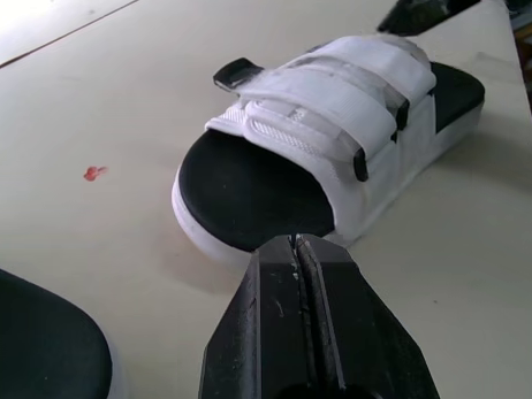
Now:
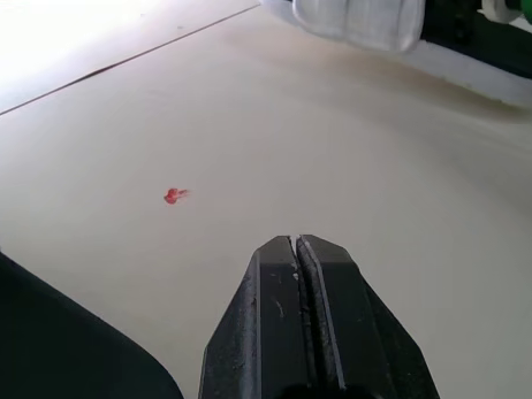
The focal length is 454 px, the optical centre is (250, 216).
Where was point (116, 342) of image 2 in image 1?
[41, 299]
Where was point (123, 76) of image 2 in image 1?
[36, 64]
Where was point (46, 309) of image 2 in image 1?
out of view
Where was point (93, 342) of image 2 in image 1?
[20, 301]
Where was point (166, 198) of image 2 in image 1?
[85, 176]
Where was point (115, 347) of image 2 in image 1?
[41, 303]
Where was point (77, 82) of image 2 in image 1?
out of view
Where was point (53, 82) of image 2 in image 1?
out of view
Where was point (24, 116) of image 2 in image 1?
out of view
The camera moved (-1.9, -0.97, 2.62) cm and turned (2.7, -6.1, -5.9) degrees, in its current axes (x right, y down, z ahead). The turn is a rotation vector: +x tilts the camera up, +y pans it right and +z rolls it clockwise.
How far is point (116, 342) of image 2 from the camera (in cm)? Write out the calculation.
Match in image 1: (41, 299)
Lens distortion: small
With the camera's turn undone = (41, 299) rotated by (-2.7, 6.1, 5.9) degrees = (87, 298)
Shift in y = 298 - 342 = -44 px
Pixels from centre = 298 - 216 = 82 px
Depth = (focal length * move down - pixels from centre * move ahead) / shift = (454 * (-0.97) - 82 * 2.62) / (-44) = (-440.38 - 214.84) / (-44) = -655.22 / (-44) = 14.9 cm
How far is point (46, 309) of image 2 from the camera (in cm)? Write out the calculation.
Match in image 1: out of view, so can't triangulate
Estimated depth: about 15.5 cm
